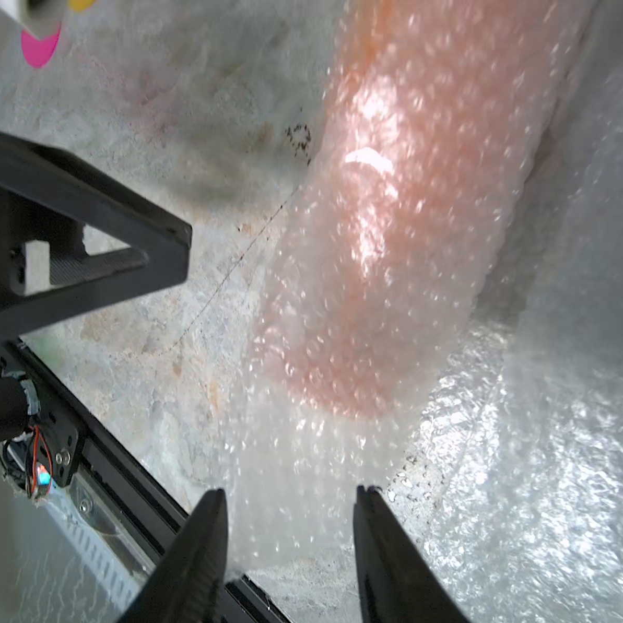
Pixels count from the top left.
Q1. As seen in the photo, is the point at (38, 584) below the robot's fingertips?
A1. yes

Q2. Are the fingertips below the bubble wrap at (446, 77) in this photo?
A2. yes

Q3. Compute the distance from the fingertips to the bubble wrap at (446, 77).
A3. 0.132m

